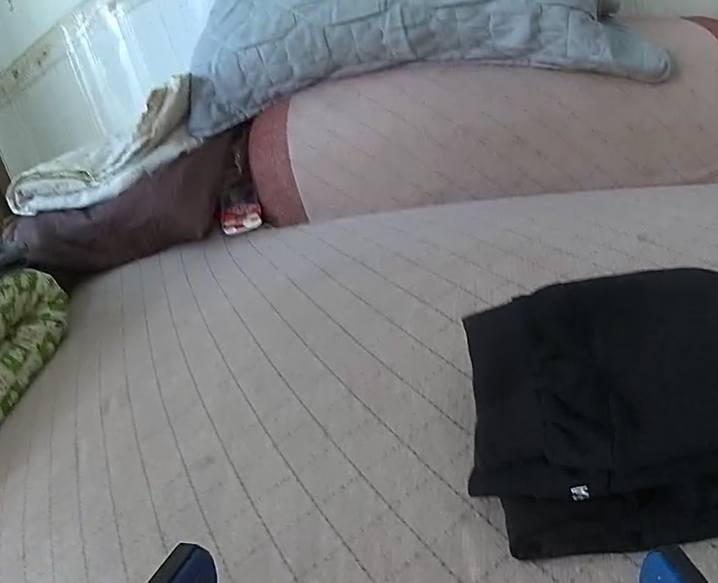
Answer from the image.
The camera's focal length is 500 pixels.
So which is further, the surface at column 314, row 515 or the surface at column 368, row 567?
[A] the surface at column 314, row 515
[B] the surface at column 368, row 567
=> [A]
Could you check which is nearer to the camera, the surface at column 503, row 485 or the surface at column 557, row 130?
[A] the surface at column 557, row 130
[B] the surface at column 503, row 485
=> [B]
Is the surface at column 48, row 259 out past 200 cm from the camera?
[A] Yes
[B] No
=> [B]
